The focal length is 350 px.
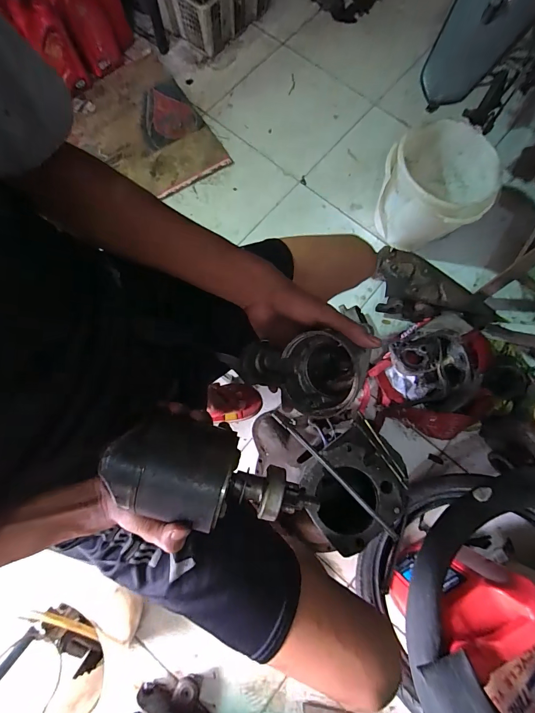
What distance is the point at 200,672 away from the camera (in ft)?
2.504

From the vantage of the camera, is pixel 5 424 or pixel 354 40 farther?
pixel 354 40

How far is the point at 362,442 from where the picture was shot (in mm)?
604

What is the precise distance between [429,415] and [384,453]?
0.273 meters

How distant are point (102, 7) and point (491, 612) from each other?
170.0cm

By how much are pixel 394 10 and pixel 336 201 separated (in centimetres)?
79.4

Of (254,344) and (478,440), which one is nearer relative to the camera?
(254,344)

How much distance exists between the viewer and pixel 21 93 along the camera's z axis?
23.1 centimetres

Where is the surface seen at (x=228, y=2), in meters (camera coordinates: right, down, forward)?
(-0.113, -1.032, 1.007)

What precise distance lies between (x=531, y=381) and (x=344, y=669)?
2.566ft

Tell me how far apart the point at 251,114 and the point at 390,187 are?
576 mm

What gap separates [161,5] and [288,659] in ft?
5.207

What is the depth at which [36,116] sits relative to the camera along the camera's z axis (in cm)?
24.6

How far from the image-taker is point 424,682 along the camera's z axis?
1.609 ft

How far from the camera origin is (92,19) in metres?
1.002

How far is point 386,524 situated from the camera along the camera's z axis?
56.6cm

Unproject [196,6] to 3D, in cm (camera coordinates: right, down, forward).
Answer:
(-20.6, -101.4, 100.0)

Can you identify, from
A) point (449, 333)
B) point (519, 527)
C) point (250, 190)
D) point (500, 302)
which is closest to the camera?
point (449, 333)

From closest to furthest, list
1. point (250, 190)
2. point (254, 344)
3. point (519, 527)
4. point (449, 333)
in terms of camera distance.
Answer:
point (254, 344) < point (449, 333) < point (519, 527) < point (250, 190)

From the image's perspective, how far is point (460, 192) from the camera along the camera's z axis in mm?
916

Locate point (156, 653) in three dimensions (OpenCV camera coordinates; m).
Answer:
(-0.248, 0.667, 0.775)

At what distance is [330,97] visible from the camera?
43.02 inches

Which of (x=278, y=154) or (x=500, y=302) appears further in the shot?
(x=278, y=154)
